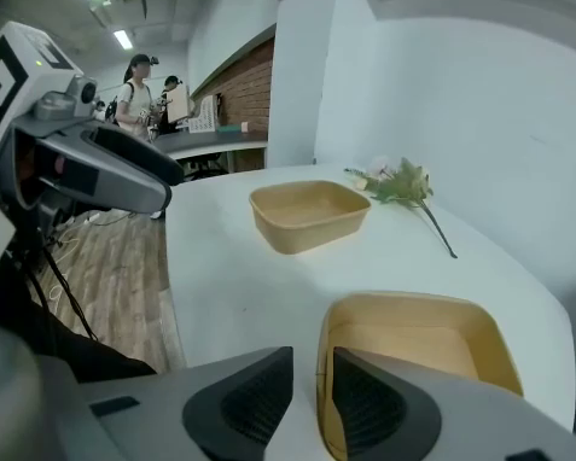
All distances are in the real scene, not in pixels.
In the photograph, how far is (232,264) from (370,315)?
163 millimetres

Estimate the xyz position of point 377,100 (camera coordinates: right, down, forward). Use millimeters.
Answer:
(299, -473, 543)

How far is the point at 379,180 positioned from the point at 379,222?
0.14m

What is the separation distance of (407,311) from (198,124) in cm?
193.2

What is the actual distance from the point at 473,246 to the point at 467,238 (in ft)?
0.11

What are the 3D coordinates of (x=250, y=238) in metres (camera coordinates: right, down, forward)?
(-0.054, 0.011, 0.261)

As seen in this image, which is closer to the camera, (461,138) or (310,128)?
(461,138)

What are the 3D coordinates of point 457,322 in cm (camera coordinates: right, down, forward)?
(16.3, 8.6, 11.8)

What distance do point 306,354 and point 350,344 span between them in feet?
0.13

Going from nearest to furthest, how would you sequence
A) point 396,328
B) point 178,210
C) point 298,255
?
point 396,328 < point 298,255 < point 178,210

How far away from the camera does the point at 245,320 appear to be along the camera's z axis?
0.522 ft

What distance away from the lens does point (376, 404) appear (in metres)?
0.05

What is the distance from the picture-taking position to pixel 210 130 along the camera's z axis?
1.51 metres

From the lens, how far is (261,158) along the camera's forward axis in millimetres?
1549

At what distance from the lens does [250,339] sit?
14.3cm

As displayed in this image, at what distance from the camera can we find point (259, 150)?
5.093ft

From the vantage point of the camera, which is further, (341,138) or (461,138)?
(341,138)

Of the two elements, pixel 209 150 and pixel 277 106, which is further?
pixel 209 150

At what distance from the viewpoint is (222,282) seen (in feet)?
0.64

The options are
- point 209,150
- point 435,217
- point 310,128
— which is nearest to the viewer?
point 435,217

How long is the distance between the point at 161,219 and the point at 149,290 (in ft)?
3.14

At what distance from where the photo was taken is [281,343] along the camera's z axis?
14.2 cm

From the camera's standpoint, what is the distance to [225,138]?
115.9cm
